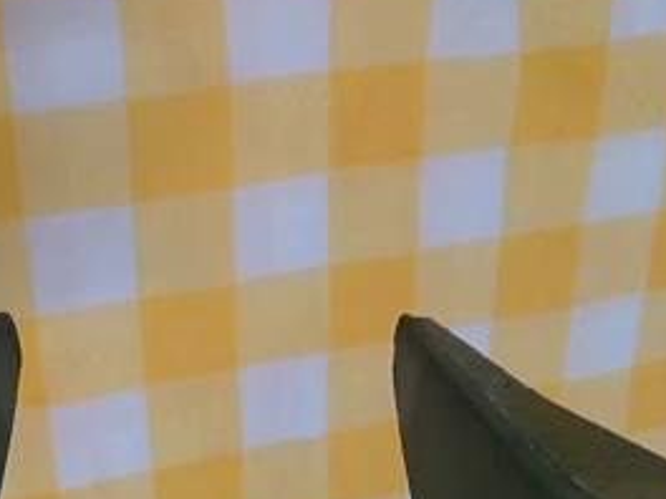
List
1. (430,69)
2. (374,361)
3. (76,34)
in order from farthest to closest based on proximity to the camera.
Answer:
(374,361) → (430,69) → (76,34)

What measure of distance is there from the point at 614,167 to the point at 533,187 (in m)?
0.025

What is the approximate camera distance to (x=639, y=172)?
0.286 metres

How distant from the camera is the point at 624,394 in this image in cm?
31.9

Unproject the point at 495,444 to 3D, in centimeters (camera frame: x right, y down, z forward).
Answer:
(1.6, 1.9, 10.0)

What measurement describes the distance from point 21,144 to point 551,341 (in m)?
0.165

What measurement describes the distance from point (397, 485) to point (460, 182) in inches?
3.71

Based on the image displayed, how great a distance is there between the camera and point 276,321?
0.850ft

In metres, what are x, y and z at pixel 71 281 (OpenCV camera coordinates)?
(-0.063, 0.008, 0.232)

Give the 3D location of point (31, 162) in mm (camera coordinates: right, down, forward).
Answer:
(-68, -20, 217)

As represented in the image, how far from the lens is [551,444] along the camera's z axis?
0.320 feet

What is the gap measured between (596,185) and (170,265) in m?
0.121

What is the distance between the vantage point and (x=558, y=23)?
0.256m

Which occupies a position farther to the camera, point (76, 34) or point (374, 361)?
point (374, 361)

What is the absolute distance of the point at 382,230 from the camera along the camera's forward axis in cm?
26.0

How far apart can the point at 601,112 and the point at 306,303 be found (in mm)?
94

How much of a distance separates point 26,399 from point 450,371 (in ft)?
0.495

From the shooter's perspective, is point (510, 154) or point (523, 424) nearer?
point (523, 424)

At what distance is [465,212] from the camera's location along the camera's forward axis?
0.880 feet

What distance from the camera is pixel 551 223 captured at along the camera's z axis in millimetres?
281

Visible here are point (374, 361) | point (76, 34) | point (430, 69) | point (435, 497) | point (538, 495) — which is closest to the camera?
point (538, 495)

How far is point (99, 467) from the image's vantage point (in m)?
0.256
